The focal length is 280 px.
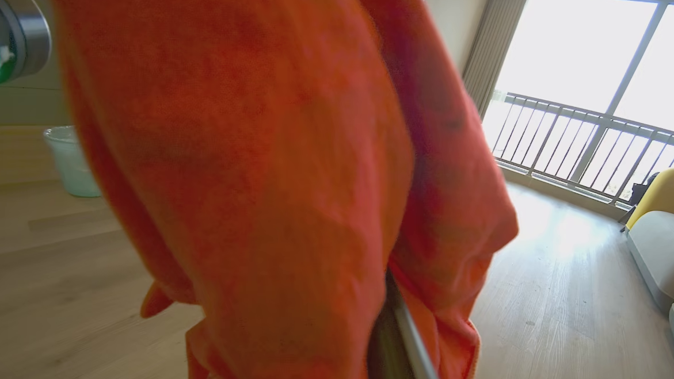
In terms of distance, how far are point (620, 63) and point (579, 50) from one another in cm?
38.4

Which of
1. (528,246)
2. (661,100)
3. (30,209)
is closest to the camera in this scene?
(30,209)

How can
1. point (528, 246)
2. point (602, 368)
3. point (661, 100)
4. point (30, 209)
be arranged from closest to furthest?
1. point (602, 368)
2. point (30, 209)
3. point (528, 246)
4. point (661, 100)

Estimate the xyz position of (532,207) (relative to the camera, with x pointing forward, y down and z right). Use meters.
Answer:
(2.331, 0.157, 1.650)

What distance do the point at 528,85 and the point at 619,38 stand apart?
84.3 cm

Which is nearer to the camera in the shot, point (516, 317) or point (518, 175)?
point (516, 317)

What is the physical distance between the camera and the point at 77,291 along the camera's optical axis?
739 mm

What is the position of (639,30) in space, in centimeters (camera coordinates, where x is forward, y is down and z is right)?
(243.8, -149.5, 283.0)

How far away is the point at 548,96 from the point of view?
9.750 feet

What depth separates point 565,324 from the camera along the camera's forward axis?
3.304 ft

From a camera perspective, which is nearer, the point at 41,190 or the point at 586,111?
the point at 41,190

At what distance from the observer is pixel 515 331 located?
3.029ft

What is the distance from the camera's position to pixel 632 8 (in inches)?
96.29

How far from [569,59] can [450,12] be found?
1.400 m

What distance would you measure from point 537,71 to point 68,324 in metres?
3.991

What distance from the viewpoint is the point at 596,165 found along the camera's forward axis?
110.69 inches

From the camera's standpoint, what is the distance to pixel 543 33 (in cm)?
291.4

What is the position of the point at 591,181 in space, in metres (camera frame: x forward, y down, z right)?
(2.848, -0.086, 2.684)

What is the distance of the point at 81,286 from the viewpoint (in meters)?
0.759

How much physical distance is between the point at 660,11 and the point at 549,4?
938 millimetres

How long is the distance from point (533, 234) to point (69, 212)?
2360mm

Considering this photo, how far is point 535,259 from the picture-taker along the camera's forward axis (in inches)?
57.19
